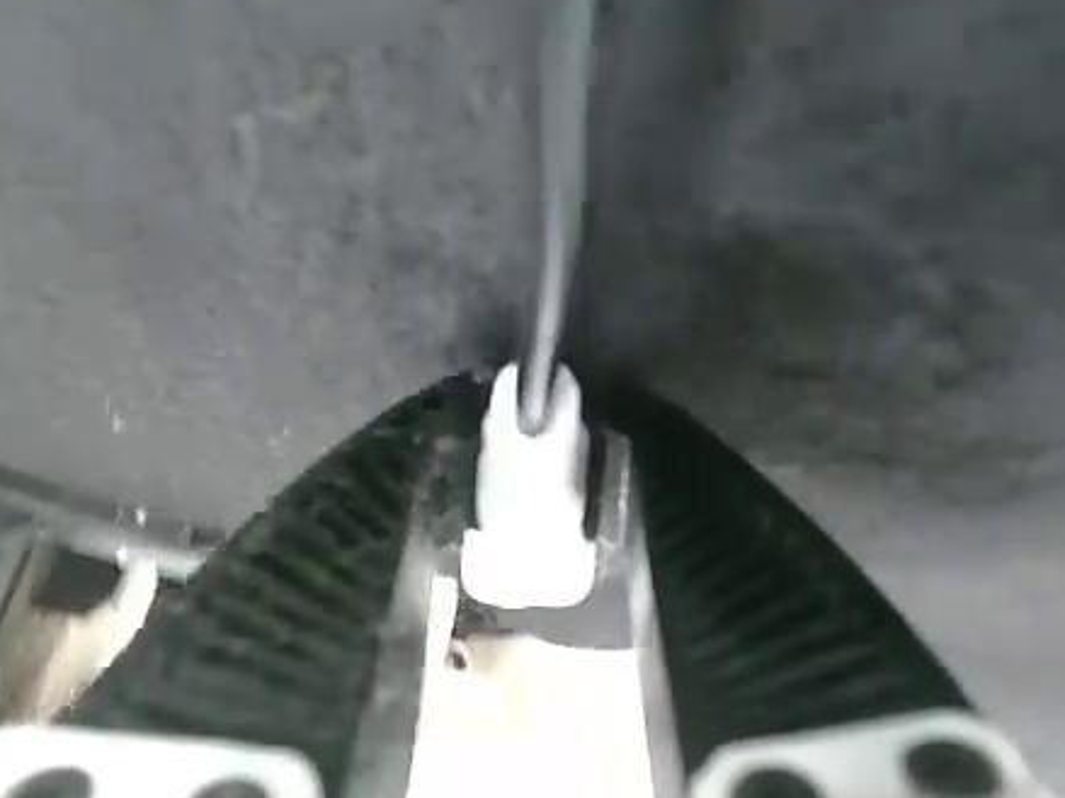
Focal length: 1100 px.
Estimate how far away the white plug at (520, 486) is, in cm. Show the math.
Physical size ≈ 1.2 cm
Opposite edges: (479, 486), (585, 486)
Size in the image = 585 - 479 = 106 px
Depth = focal length · physical size / size in the image = 1100 · 1.2 / 106 = 12.5 cm
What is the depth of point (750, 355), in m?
0.115
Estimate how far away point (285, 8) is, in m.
0.080
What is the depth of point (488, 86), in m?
0.084
